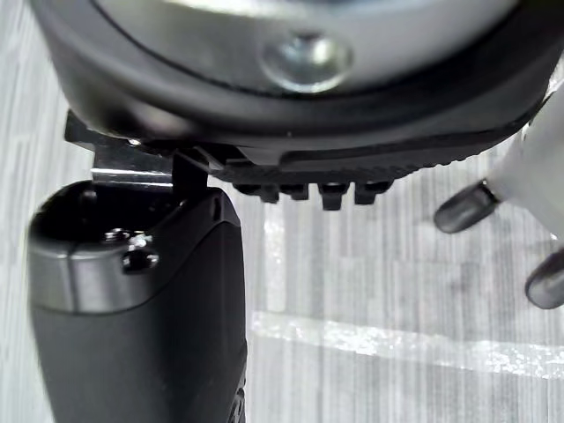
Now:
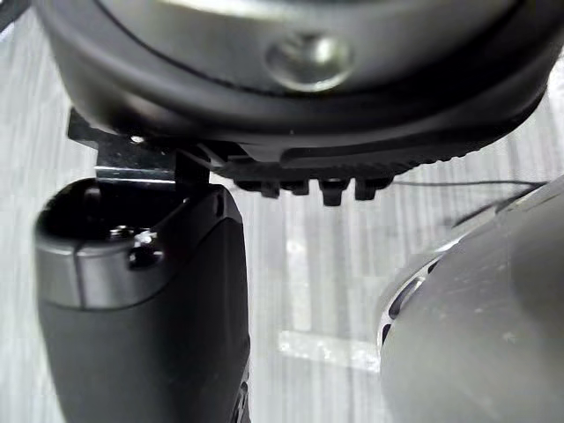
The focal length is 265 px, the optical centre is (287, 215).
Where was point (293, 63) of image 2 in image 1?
moved
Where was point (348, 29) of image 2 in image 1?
moved
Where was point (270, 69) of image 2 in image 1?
moved
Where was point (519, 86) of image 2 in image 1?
on the gripper
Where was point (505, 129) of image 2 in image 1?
on the gripper
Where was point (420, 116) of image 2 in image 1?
on the gripper
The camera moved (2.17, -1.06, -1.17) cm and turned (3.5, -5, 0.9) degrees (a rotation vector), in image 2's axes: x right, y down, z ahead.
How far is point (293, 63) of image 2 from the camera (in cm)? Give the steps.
Same point in image 1: it moved, so can't triangulate
Depth ≈ 4.7 cm
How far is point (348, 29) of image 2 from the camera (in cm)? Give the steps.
Same point in image 1: it moved, so can't triangulate
Depth ≈ 4.2 cm
